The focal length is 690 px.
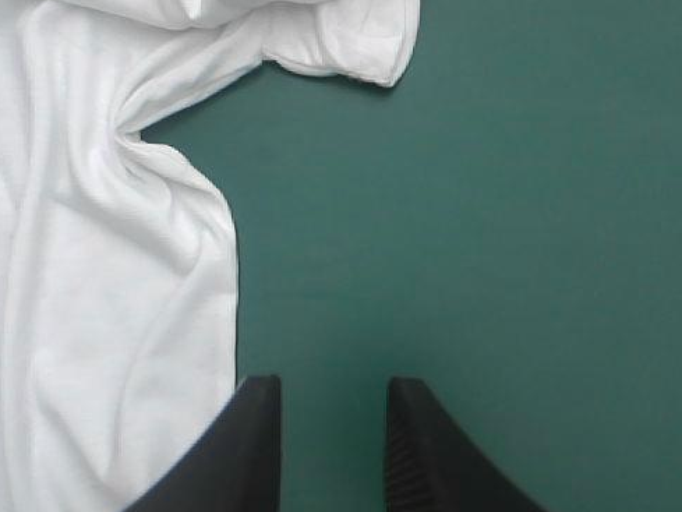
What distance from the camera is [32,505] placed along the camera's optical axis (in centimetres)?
30.8

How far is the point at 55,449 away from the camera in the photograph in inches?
12.27

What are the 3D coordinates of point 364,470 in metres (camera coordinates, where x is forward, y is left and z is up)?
(0.304, -0.010, -0.094)

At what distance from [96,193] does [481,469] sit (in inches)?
10.81

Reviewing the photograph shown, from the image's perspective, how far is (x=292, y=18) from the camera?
1.101 feet

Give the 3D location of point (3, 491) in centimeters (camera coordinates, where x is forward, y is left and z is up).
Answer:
(31.1, 15.2, -10.6)

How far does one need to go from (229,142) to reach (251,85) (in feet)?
0.100

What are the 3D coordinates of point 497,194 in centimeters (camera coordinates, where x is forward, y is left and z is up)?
(31.8, -7.2, 2.8)

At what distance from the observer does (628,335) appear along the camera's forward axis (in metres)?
0.302

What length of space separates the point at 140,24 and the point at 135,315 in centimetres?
14.4

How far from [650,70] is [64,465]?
1.048 ft

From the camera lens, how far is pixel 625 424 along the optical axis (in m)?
0.296

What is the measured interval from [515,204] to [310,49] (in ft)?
0.401

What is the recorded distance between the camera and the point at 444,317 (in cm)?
31.2

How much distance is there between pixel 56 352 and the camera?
31.9 cm

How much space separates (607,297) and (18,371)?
0.268 m

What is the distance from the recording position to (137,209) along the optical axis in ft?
1.050

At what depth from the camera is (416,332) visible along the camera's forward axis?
0.312 meters
